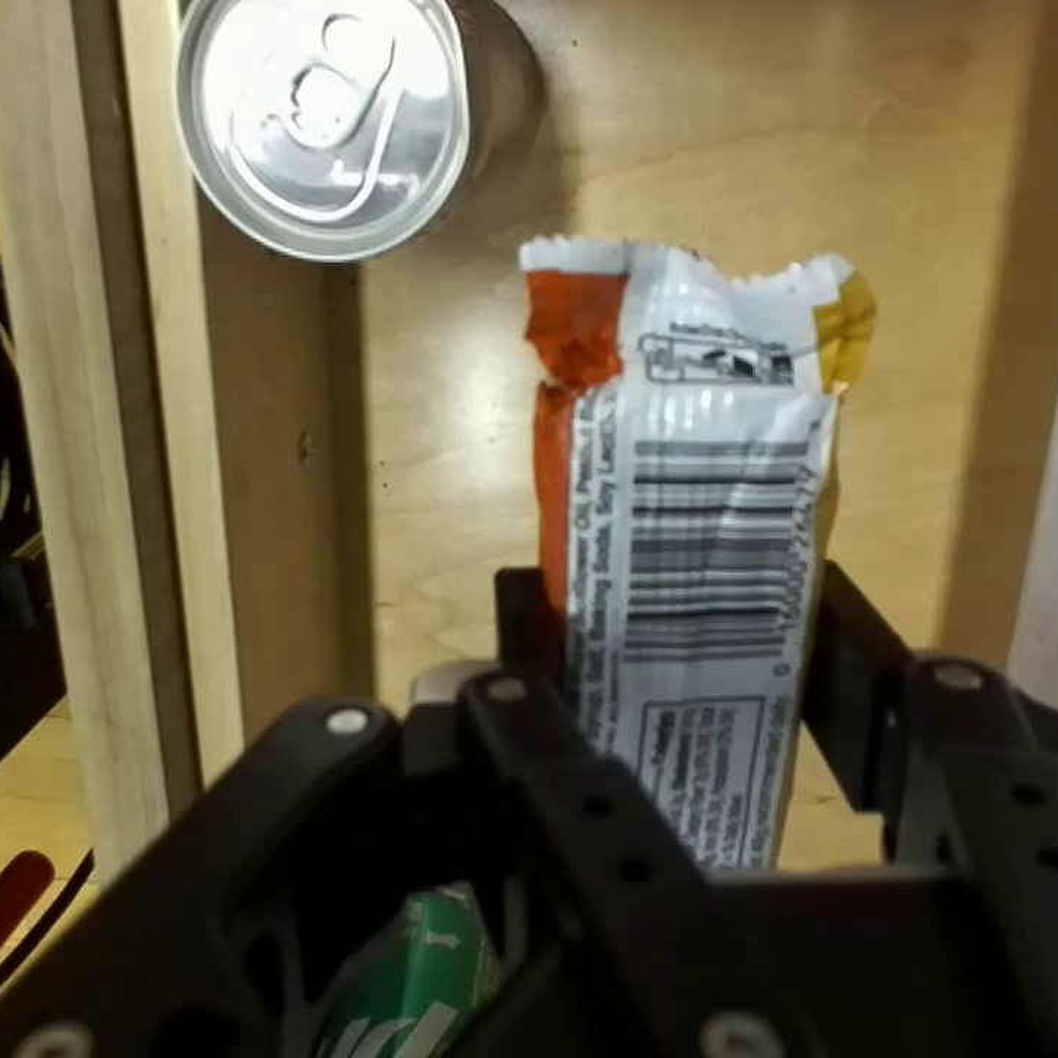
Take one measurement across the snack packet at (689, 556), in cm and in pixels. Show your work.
True size: about 3.8 cm
Endpoints: (539, 546), (822, 566)
Size in pixels = sqrt((822 - 539)^2 + (566 - 546)^2) = 284 px
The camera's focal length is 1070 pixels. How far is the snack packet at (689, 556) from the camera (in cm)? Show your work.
Depth = focal length * true size / size in pixels = 1070 * 3.8 / 284 = 14.3 cm
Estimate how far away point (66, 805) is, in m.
1.30
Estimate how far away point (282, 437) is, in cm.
27.1
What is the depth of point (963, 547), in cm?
30.6
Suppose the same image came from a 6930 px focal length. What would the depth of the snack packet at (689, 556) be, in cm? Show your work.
Depth = focal length * true size / size in pixels = 6930 * 3.8 / 284 = 92.7 cm
